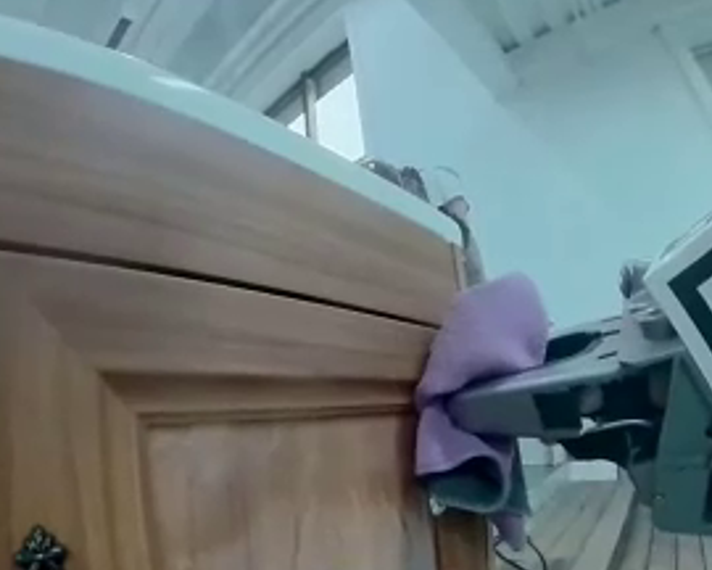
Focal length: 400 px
Distance from the spot at (359, 523) to the cloth at (494, 328)? Tell me briefly. Best guess: 127mm.
Relative to the camera, is the spot at (668, 436) nearer than the cloth at (494, 328)? Answer yes or no. yes
closer to camera: the spot at (328, 484) or the spot at (30, 354)? Tell me briefly. The spot at (30, 354), by the look of it.
In three-dimensional space, how far apart are the spot at (344, 62) and the spot at (30, 354)? Answer in a sentence. It's about 4986mm.
Calculate the distance from the spot at (668, 436) to the spot at (702, 442). Tell me briefly. Roughly 16mm.
What's the length of the vector from the spot at (328, 484) to the spot at (294, 93)? Tell me briefly. Straight line: 5439mm.
farther from camera: the spot at (344, 62) than the spot at (359, 523)? Answer yes or no. yes
The spot at (294, 93) or the spot at (702, 442): which one is farther away from the camera? Answer in a sentence. The spot at (294, 93) sits farther back.
